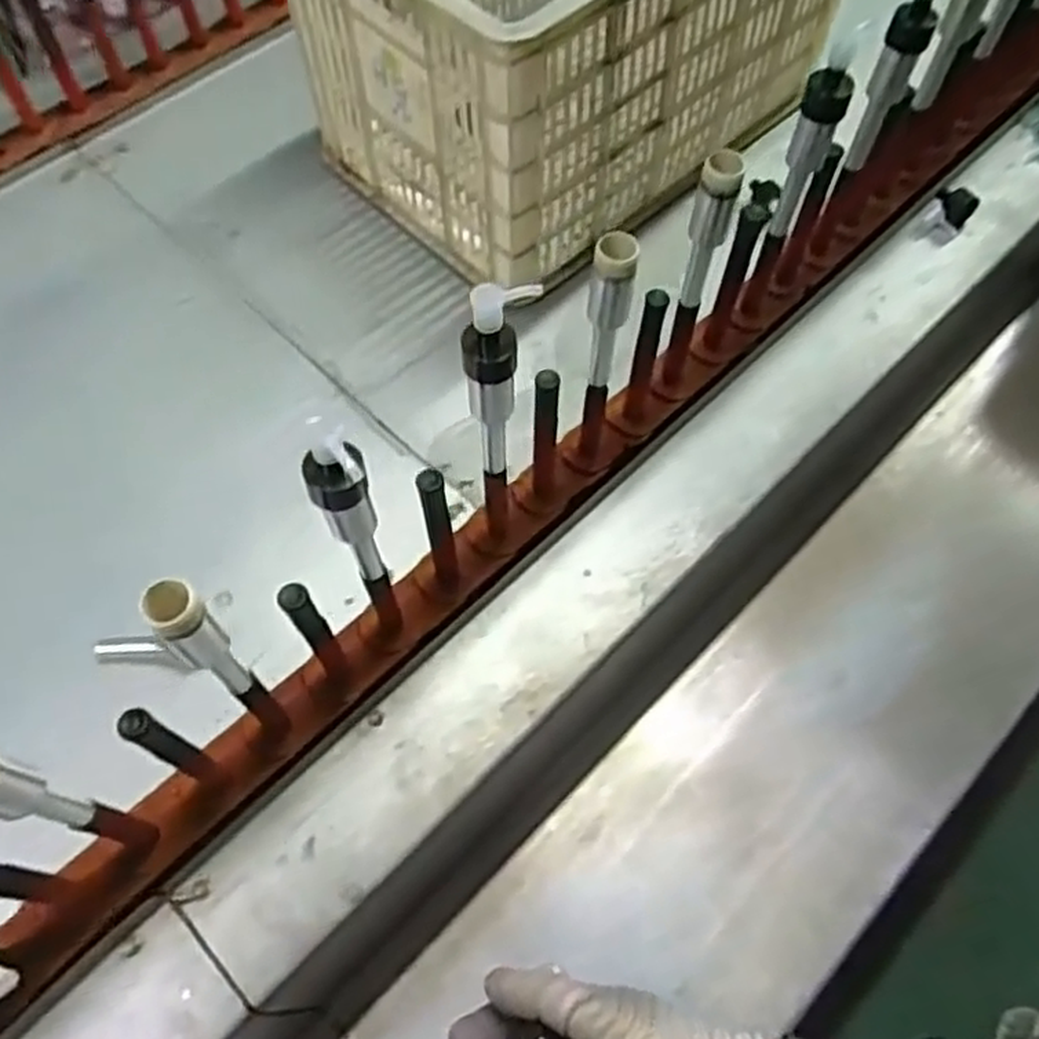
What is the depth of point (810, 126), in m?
0.59
